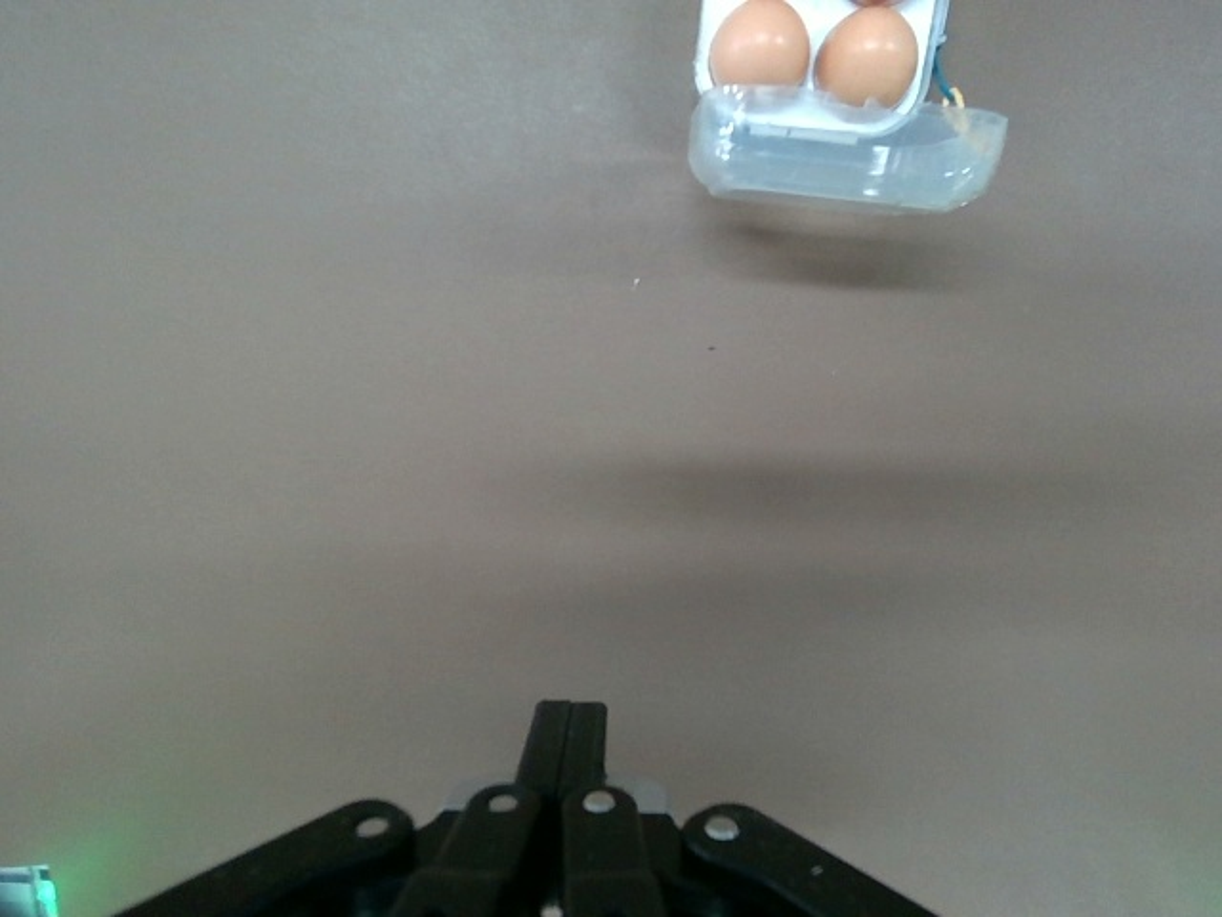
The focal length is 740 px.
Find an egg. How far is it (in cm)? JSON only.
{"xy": [760, 42], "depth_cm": 29.4}
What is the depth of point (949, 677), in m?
0.430
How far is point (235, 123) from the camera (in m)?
0.353
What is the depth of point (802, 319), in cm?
37.3
